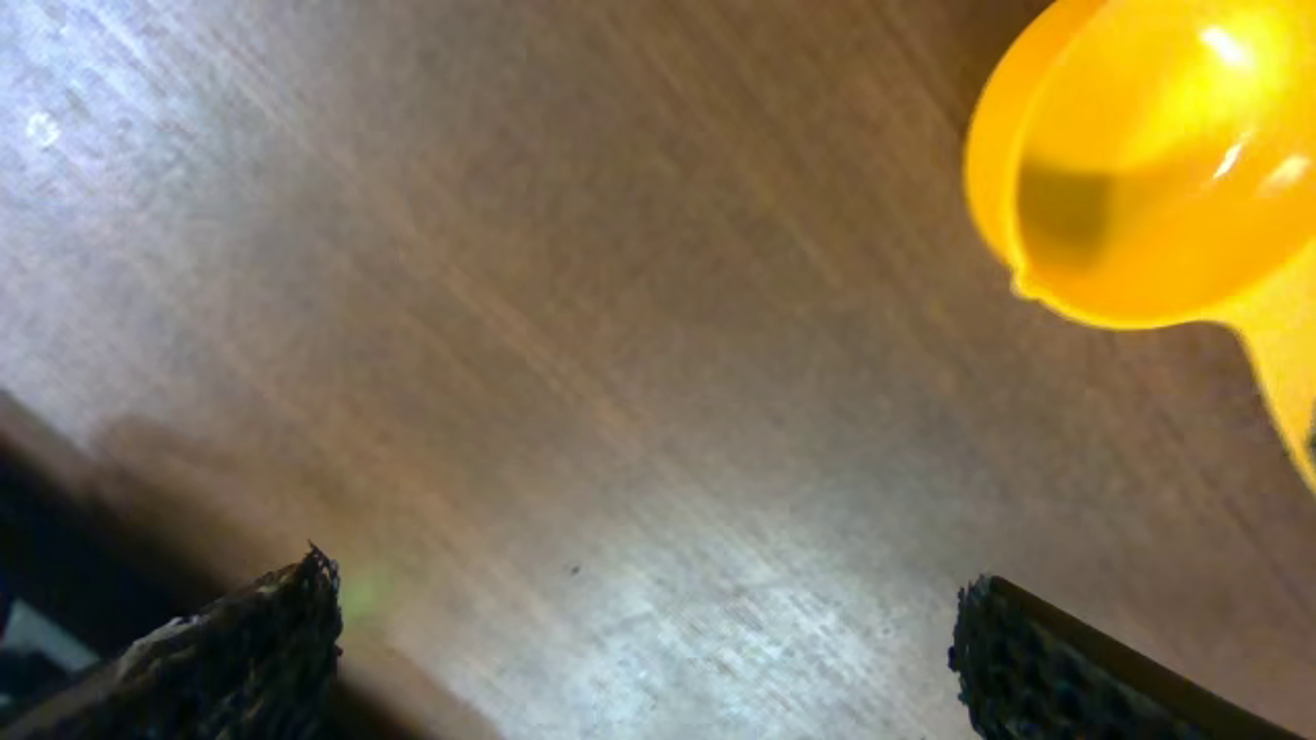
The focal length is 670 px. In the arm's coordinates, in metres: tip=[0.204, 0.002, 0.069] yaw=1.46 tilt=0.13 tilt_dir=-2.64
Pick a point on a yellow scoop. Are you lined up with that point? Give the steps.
Yellow scoop: at (1140, 167)
Going straight down, the gripper lands at: (679, 394)
Offset right in the image: about 0.096 m
Offset up in the image: about 0.058 m
Image right, in the arm's axes = (cos(yaw), sin(yaw)) = (cos(1.46), sin(1.46)) = (0.111, 0.994)
Image up, in the arm's axes = (-sin(yaw), cos(yaw)) = (-0.994, 0.111)
Move = offset right * image right + offset up * image up = 0.096 * (0.111, 0.994) + 0.058 * (-0.994, 0.111) = (-0.047, 0.102) m
Target = tip + move = (0.204, 0.002) + (-0.047, 0.102) = (0.157, 0.104) m
Length of the move = sqrt((-0.047)^2 + 0.102^2) = 0.112 m
Lined up (within 0.02 m)? 0.112 >= 0.02, so no
